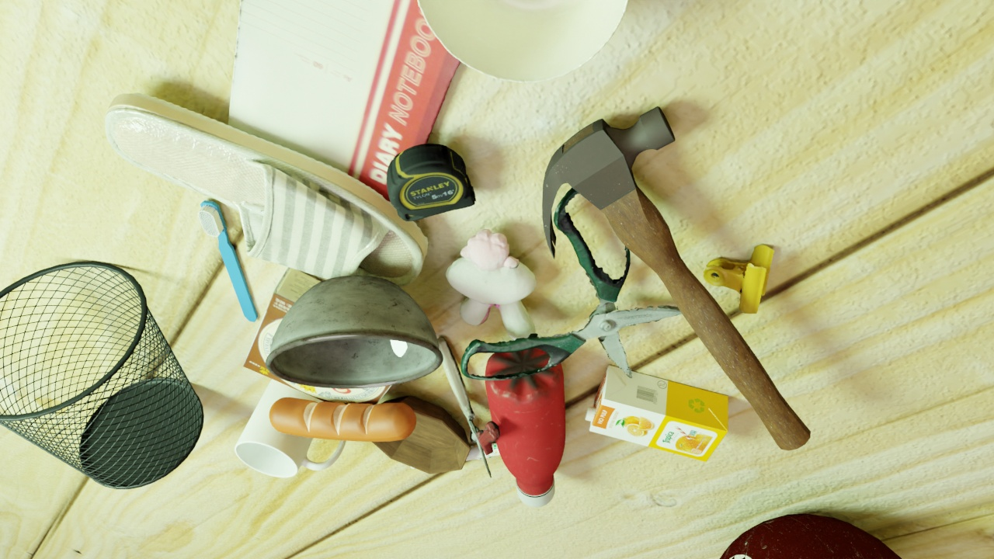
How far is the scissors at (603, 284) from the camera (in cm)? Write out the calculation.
Edges: (576, 193), (461, 374)
True span across the line of sight ~ 17.4 cm
Span in the image = sqrt((576 - 461)**2 + (374 - 193)**2) = 214 px
Focal length ~ 710 px
Depth = focal length * true span / span in the image = 710 * 17.4 / 214 = 57.7 cm
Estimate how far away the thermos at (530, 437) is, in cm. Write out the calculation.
Edges: (524, 350), (528, 505)
True span across the line of sight ~ 15.9 cm
Span in the image = sqrt((528 - 524)**2 + (505 - 350)**2) = 155 px
Depth = focal length * true span / span in the image = 710 * 15.9 / 155 = 72.8 cm
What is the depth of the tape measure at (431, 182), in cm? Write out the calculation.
Edges: (387, 190), (466, 169)
True span across the line of sight ~ 6.1 cm
Span in the image = sqrt((466 - 387)**2 + (190 - 169)**2) = 82 px
Depth = focal length * true span / span in the image = 710 * 6.1 / 82 = 52.8 cm
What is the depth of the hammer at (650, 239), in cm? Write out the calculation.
Edges: (643, 113), (795, 449)
True span across the line of sight ~ 27.8 cm
Span in the image = sqrt((795 - 643)**2 + (449 - 113)**2) = 369 px
Depth = focal length * true span / span in the image = 710 * 27.8 / 369 = 53.5 cm
